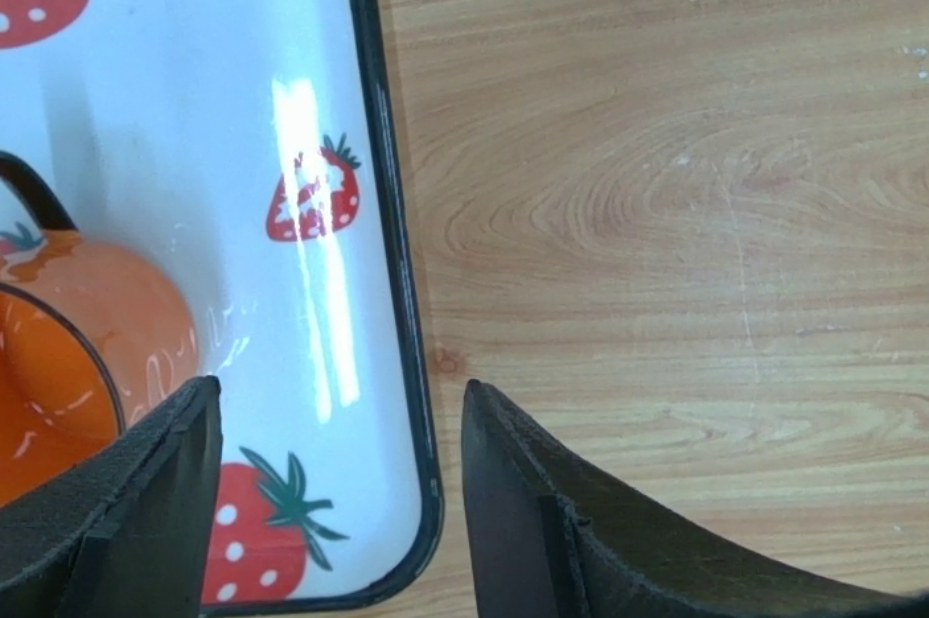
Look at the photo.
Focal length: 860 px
In this wrist-cam shot, is the orange mug near x=24, y=351 right of the fingers? Yes or no?

no

Please say if the strawberry-printed tray near x=124, y=34 is on the left or right of the tool.

left

Would moving the gripper 10 inches in its pointing direction leave it still before the orange mug near x=24, y=351? Yes or no?

no

How far should I advance the hand so its fingertips are level with the strawberry-printed tray near x=124, y=34? I need it in inches.

7.2

